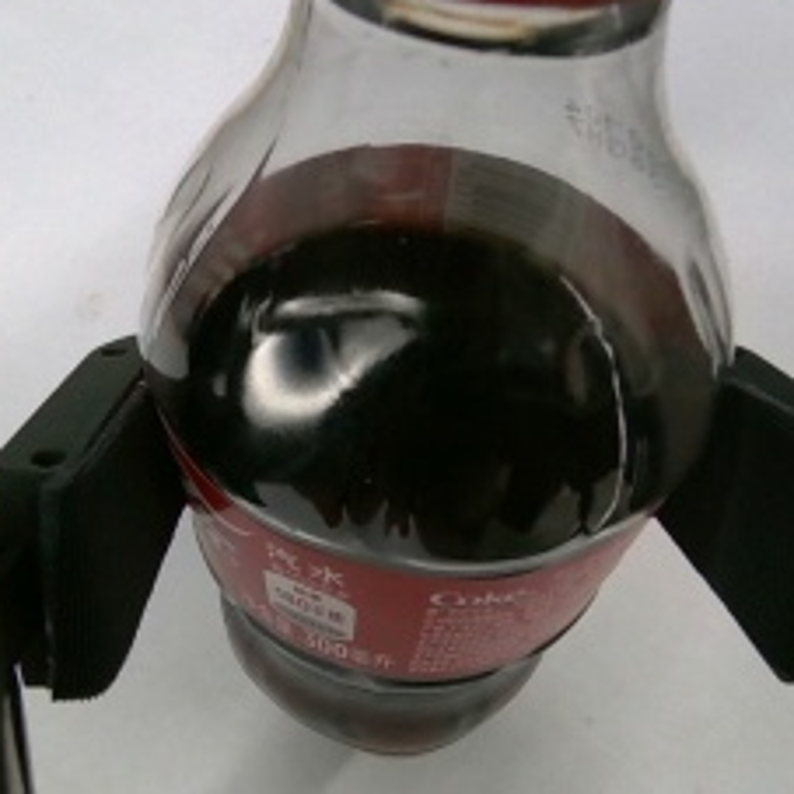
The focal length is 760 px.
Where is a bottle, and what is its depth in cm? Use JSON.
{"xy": [435, 330], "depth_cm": 6.9}
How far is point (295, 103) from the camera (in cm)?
7.2
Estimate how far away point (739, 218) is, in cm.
28.5
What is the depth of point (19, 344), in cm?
23.9
